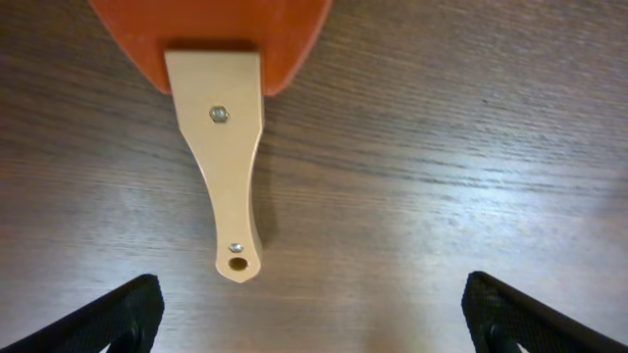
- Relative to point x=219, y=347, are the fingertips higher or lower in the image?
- The fingertips are higher in the image.
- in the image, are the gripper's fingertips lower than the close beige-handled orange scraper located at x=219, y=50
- Yes.
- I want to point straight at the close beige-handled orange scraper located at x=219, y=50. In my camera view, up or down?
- In my own camera frame, to point at the close beige-handled orange scraper located at x=219, y=50 I have to go up.
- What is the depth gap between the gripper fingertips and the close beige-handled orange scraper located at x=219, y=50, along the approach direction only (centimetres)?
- The along-axis distance from the fingertips to the close beige-handled orange scraper located at x=219, y=50 works out to 5.3 centimeters.
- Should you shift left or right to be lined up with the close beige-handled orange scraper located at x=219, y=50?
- To center on the close beige-handled orange scraper located at x=219, y=50, the arm must translate left.
